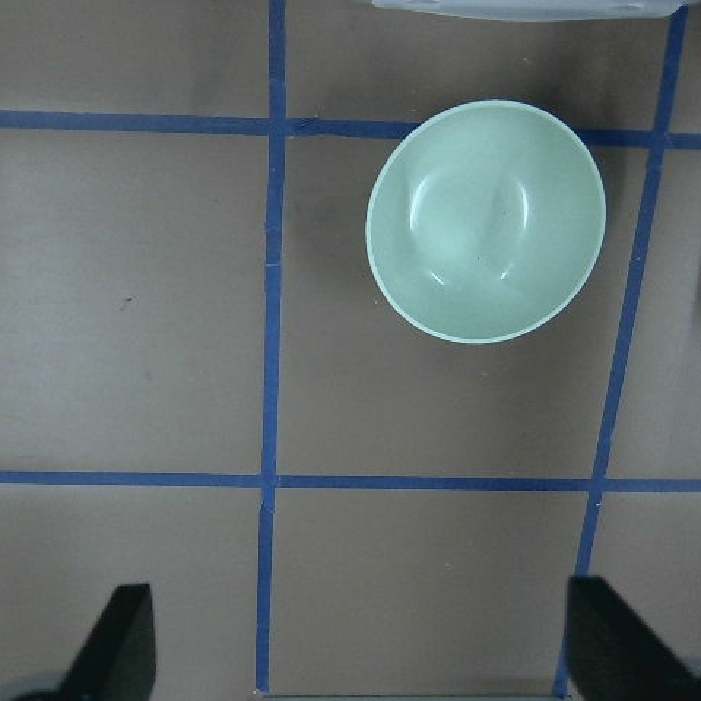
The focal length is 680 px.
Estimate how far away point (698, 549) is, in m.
0.52
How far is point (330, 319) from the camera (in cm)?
45.3
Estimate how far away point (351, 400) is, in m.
0.47
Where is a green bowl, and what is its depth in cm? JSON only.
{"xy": [485, 211], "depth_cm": 43.0}
